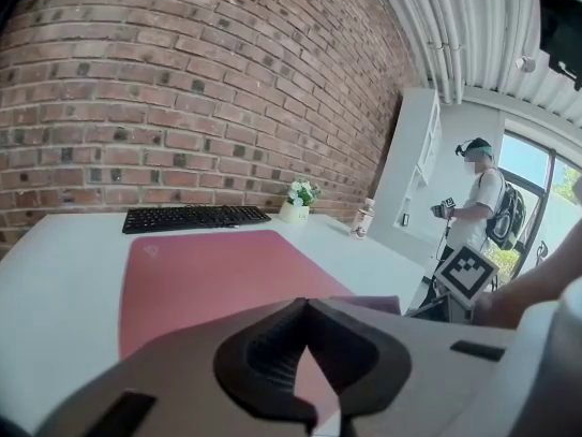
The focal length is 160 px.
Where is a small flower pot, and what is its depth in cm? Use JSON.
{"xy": [289, 214], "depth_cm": 64.7}
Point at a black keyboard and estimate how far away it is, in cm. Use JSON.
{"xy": [161, 217], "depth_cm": 35.1}
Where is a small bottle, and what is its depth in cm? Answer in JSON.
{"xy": [366, 214], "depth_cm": 64.9}
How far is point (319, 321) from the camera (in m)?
0.09
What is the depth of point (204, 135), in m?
0.43
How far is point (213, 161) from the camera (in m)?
0.49
